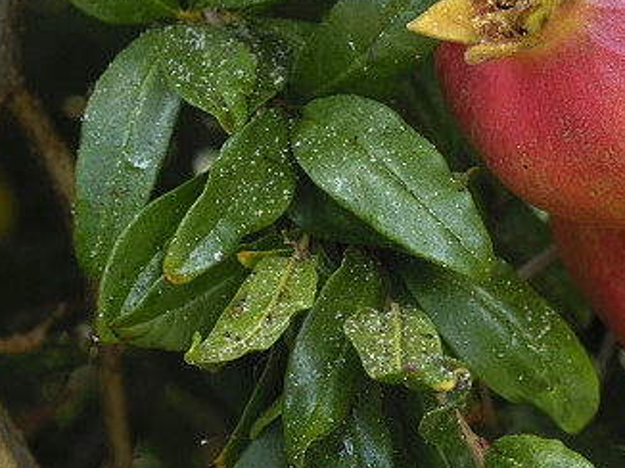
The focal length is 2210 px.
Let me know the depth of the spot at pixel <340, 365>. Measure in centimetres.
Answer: 40.1 cm
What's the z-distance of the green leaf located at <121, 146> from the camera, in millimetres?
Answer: 409 mm
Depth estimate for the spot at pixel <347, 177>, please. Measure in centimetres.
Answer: 39.8 cm
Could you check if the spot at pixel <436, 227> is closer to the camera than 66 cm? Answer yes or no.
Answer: yes
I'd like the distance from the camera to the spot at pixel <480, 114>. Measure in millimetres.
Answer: 414 mm
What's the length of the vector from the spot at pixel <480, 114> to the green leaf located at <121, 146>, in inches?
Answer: 2.6 in
